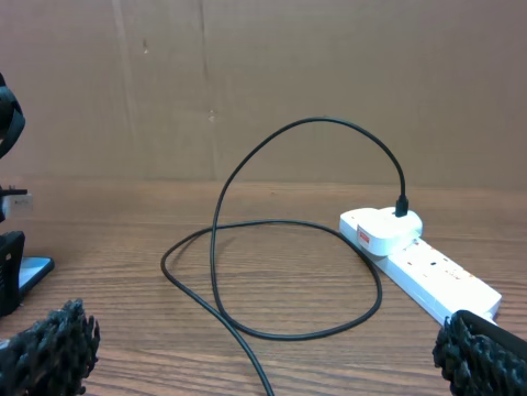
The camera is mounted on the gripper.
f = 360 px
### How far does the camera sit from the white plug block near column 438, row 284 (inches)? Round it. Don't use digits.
Thirteen inches.

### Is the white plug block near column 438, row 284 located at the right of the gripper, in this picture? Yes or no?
Yes.

